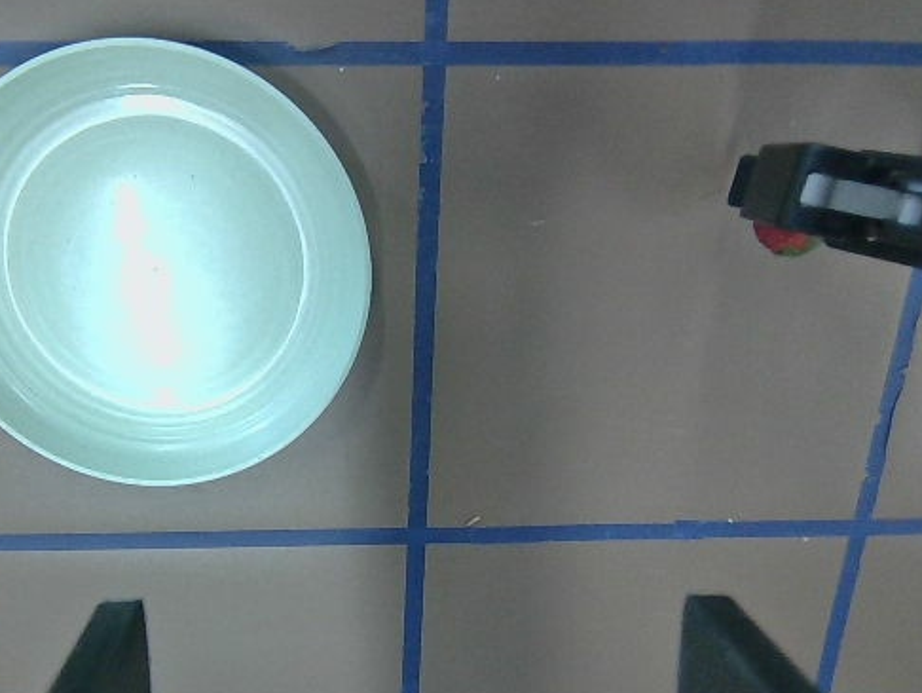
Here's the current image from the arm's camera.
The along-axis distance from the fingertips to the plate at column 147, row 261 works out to 25.9 cm.
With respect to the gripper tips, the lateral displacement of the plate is 10.9 cm to the left.
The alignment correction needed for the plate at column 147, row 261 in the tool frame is 10.9 cm to the left and 4.9 cm up.
